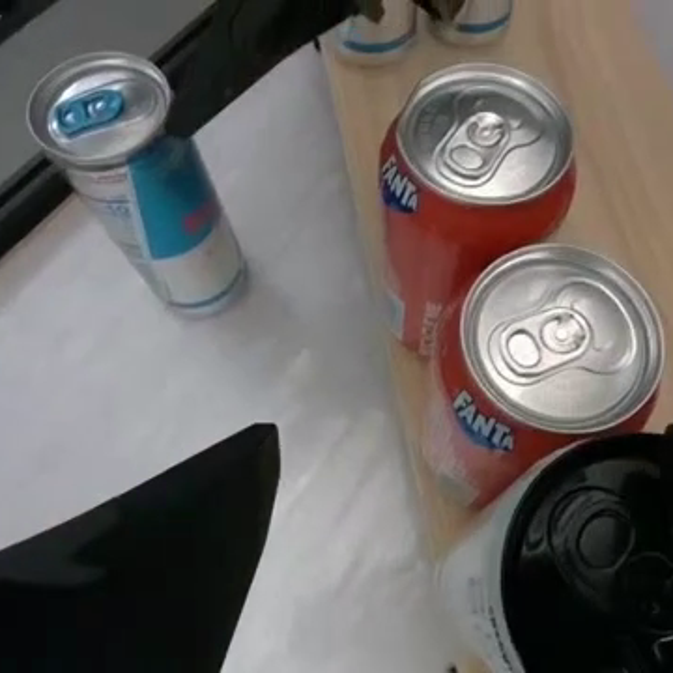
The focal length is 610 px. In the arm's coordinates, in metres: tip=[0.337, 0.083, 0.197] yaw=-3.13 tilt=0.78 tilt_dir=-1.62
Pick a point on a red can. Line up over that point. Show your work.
Red can: at (477, 171)
Going straight down, the gripper lands at: (409, 555)
Error right in the picture ≈ 0.012 m
Error up in the picture ≈ 0.091 m
Picture right, in the arm's axes = (cos(yaw), sin(yaw)) = (cos(-3.13), sin(-3.13)) = (-1.000, -0.012)
Picture up, in the arm's axes = (-sin(yaw), cos(yaw)) = (0.012, -1.000)
Move = error right × picture right + error up × picture up = 0.012 × (-1.000, -0.012) + 0.091 × (0.012, -1.000) = (-0.011, -0.091) m
Target = tip + move = (0.337, 0.083) + (-0.011, -0.091) = (0.326, -0.008) m
Distance to move = √((-0.011)² + (-0.091)²) = 0.092 m
Lined up before moving (within 0.02 m)? 0.092 ≥ 0.02, so no
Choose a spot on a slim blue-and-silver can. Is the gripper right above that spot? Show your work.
Slim blue-and-silver can: at (100, 101)
Going straight down, the gripper lands at: (409, 555)
Error right in the picture ≈ -0.121 m
Error up in the picture ≈ 0.146 m
Picture right, in the arm's axes = (cos(yaw), sin(yaw)) = (cos(-3.13), sin(-3.13)) = (-1.000, -0.012)
Picture up, in the arm's axes = (-sin(yaw), cos(yaw)) = (0.012, -1.000)
Move = error right × picture right + error up × picture up = -0.121 × (-1.000, -0.012) + 0.146 × (0.012, -1.000) = (0.123, -0.145) m
Target = tip + move = (0.337, 0.083) + (0.123, -0.145) = (0.460, -0.062) m
Distance to move = √(0.123² + (-0.145)²) = 0.190 m
Lined up (within 0.02 m)? 0.190 ≥ 0.02, so no
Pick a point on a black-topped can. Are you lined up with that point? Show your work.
Black-topped can: at (569, 587)
Going straight down, the gripper lands at: (409, 555)
Error right in the picture ≈ 0.018 m
Error up in the picture ≈ -0.023 m
Picture right, in the arm's axes = (cos(yaw), sin(yaw)) = (cos(-3.13), sin(-3.13)) = (-1.000, -0.012)
Picture up, in the arm's axes = (-sin(yaw), cos(yaw)) = (0.012, -1.000)
Move = error right × picture right + error up × picture up = 0.018 × (-1.000, -0.012) + (-0.023) × (0.012, -1.000) = (-0.018, 0.023) m
Target = tip + move = (0.337, 0.083) + (-0.018, 0.023) = (0.319, 0.106) m
Distance to move = √((-0.018)² + 0.023²) = 0.029 m
Lined up (within 0.02 m)? 0.029 ≥ 0.02, so no
